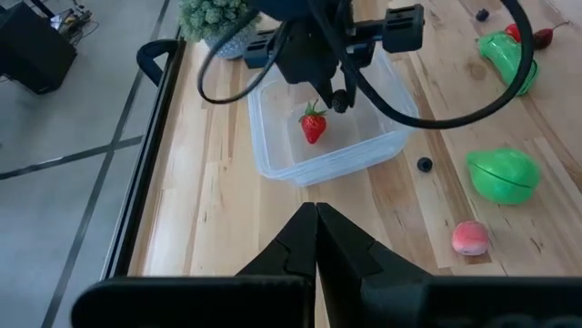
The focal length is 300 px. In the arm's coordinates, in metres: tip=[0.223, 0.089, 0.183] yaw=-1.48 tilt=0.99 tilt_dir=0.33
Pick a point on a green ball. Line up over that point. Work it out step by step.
Green ball: pixel (502, 175)
Spot straight below the gripper: (379, 304)
Offset right in the image ~ 0.118 m
Offset up in the image ~ 0.085 m
Image right, in the arm's axes = (cos(yaw), sin(yaw)) = (cos(-1.48), sin(-1.48)) = (0.091, -0.996)
Image up, in the arm's axes = (-sin(yaw), cos(yaw)) = (0.996, 0.091)
Move = offset right * image right + offset up * image up = 0.118 * (0.091, -0.996) + 0.085 * (0.996, 0.091) = (0.095, -0.110) m
Goal = tip + move = (0.223, 0.089) + (0.095, -0.110) = (0.318, -0.021) m
Distance to move = sqrt(0.095**2 + (-0.110)**2) = 0.145 m
Lined up before the move (within 0.02 m)? 0.145 >= 0.02, so no
